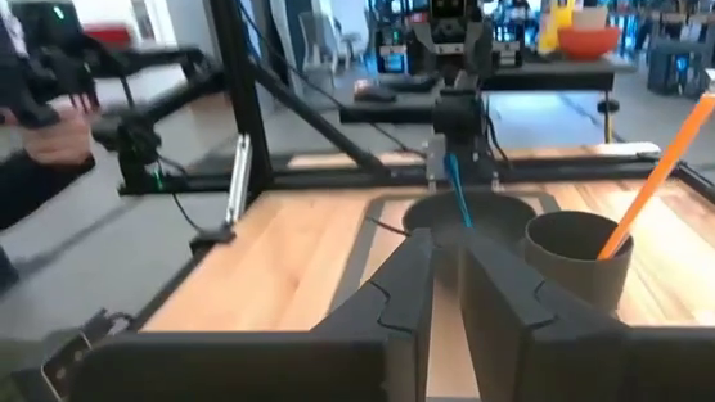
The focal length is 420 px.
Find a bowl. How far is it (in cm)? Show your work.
Pixel: (587, 44)
Edge pixels: (560, 43), (617, 43)
Size in pixels = 617 - 560 = 57 px
True size ≈ 13.2 cm
Distance from the camera = focal length * true size / size in pixels = 420 * 13.2 / 57 = 97.3 cm
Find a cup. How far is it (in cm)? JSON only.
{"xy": [567, 234], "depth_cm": 35.6}
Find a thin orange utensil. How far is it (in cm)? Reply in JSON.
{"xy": [698, 117], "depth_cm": 20.0}
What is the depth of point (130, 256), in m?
2.22
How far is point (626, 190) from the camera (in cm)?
66.4
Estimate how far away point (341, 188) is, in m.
0.74
